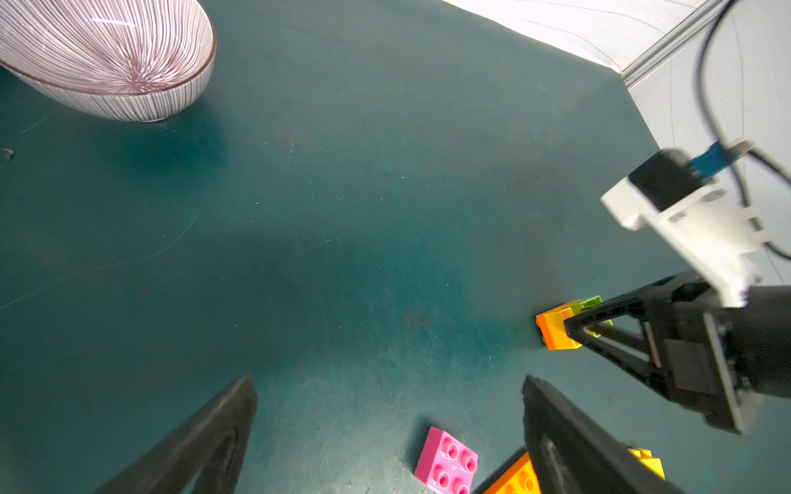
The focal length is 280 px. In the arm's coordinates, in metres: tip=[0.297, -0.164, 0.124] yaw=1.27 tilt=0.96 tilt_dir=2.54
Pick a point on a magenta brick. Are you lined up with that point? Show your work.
Magenta brick: pixel (446, 469)
Where the gripper would land, going straight down: (329, 386)
Gap right in the picture ≈ 0.077 m
Gap up in the picture ≈ -0.047 m
Picture right, in the arm's axes = (cos(yaw), sin(yaw)) = (cos(1.27), sin(1.27)) = (0.296, 0.955)
Picture up, in the arm's axes = (-sin(yaw), cos(yaw)) = (-0.955, 0.296)
Move = gap right × picture right + gap up × picture up = 0.077 × (0.296, 0.955) + (-0.047) × (-0.955, 0.296) = (0.068, 0.060) m
Target = tip + move = (0.297, -0.164) + (0.068, 0.060) = (0.365, -0.104) m
Length of the move = √(0.068² + 0.060²) = 0.091 m
Lined up (within 0.02 m)? 0.091 ≥ 0.02, so no
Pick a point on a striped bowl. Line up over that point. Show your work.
Striped bowl: pixel (119, 59)
Where the gripper would land, going straight down: (329, 386)
Gap right in the picture ≈ -0.176 m
Gap up in the picture ≈ 0.207 m
Picture right, in the arm's axes = (cos(yaw), sin(yaw)) = (cos(1.27), sin(1.27)) = (0.296, 0.955)
Picture up, in the arm's axes = (-sin(yaw), cos(yaw)) = (-0.955, 0.296)
Move = gap right × picture right + gap up × picture up = -0.176 × (0.296, 0.955) + 0.207 × (-0.955, 0.296) = (-0.250, -0.107) m
Target = tip + move = (0.297, -0.164) + (-0.250, -0.107) = (0.047, -0.271) m
Length of the move = √((-0.250)² + (-0.107)²) = 0.272 m
Already lined up (within 0.02 m)? 0.272 ≥ 0.02, so no
